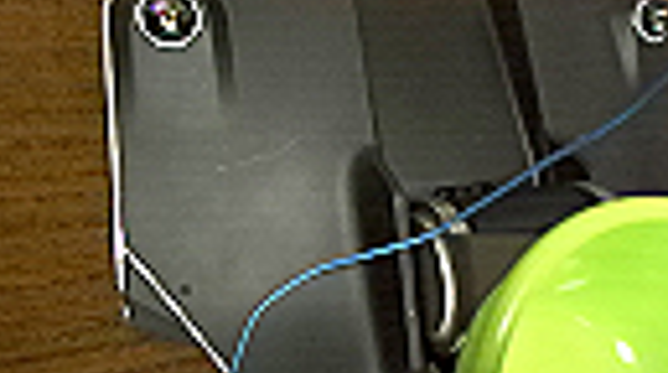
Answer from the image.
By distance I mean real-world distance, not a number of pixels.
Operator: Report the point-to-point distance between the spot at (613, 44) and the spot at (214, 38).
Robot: ~17.9 in
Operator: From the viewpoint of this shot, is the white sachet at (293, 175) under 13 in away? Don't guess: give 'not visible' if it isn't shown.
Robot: not visible
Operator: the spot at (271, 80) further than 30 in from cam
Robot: no
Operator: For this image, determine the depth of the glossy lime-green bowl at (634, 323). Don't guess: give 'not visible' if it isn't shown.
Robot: ~5.3 in
